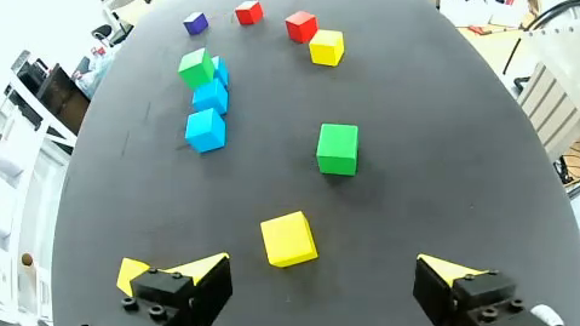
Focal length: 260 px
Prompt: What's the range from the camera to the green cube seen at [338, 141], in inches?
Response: approx. 7.7 inches

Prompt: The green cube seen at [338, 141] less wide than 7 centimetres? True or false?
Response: true

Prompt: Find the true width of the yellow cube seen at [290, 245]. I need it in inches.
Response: approx. 1.3 inches

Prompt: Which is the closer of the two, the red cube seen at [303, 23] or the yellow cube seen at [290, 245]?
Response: the yellow cube

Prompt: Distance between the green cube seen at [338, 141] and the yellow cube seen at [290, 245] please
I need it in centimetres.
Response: approx. 8.6 centimetres

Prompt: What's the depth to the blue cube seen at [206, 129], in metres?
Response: approx. 0.221 metres

